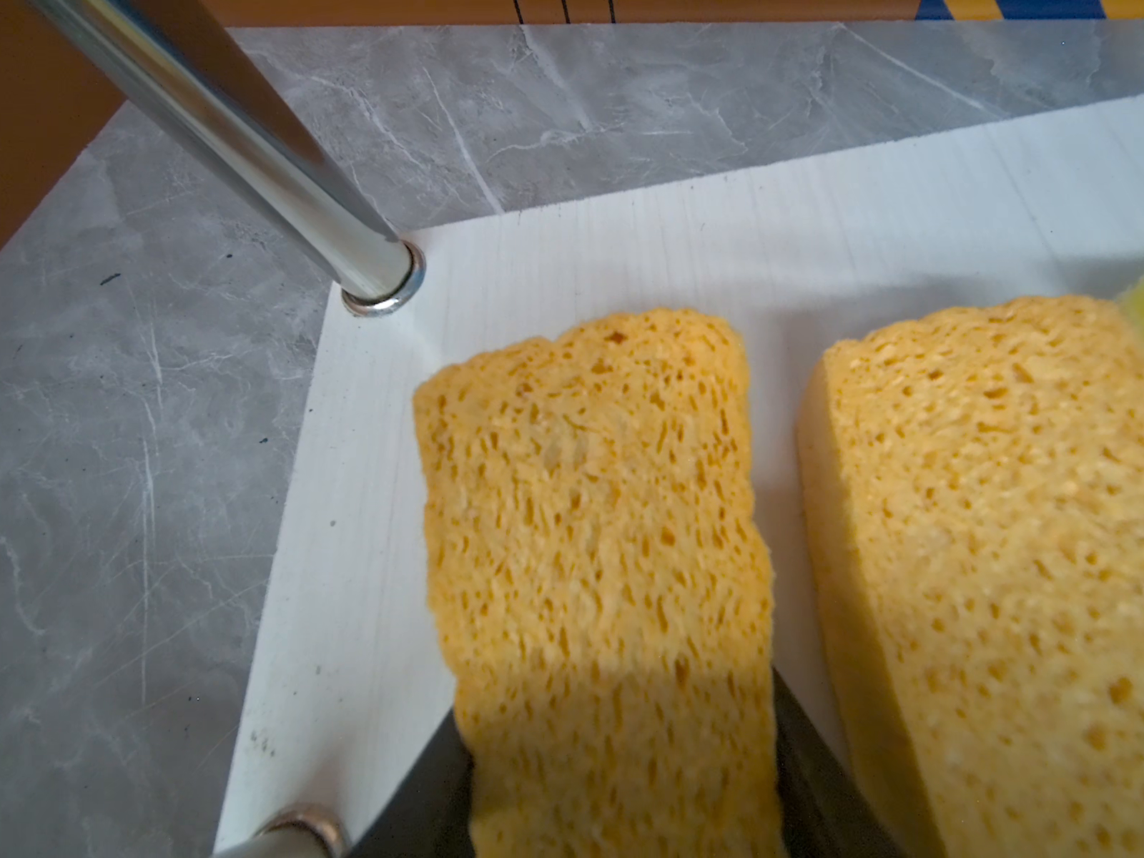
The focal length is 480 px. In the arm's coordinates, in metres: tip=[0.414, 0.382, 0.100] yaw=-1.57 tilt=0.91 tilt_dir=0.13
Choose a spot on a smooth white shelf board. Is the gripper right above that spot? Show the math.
Smooth white shelf board: at (561, 252)
Where the gripper would land: (632, 690)
Offset right in the image ~ -0.028 m
Offset up in the image ~ 0.123 m
Image right, in the arm's axes = (cos(yaw), sin(yaw)) = (cos(-1.57), sin(-1.57)) = (0.001, -1.000)
Image up, in the arm's axes = (-sin(yaw), cos(yaw)) = (1.000, 0.001)
Move = offset right * image right + offset up * image up = -0.028 * (0.001, -1.000) + 0.123 * (1.000, 0.001) = (0.123, 0.028) m
New position = tip + move = (0.414, 0.382) + (0.123, 0.028) = (0.537, 0.410) m
Length of the move = sqrt(0.123**2 + 0.028**2) = 0.126 m
Lined up (within 0.02 m)? 0.126 >= 0.02, so no
